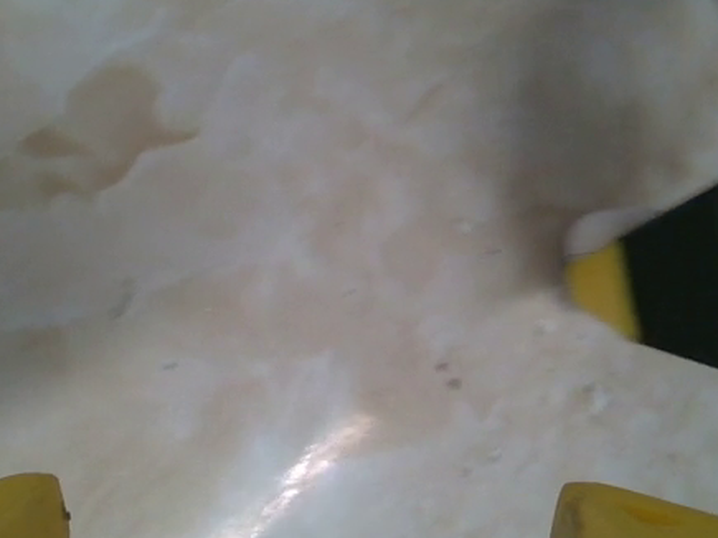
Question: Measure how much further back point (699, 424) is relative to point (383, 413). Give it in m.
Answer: 0.113 meters

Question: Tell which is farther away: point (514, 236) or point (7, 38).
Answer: point (514, 236)

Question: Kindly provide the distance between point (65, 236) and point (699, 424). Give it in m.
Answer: 0.297 meters

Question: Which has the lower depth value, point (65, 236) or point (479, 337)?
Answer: point (65, 236)

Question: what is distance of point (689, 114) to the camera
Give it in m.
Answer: 0.344 meters

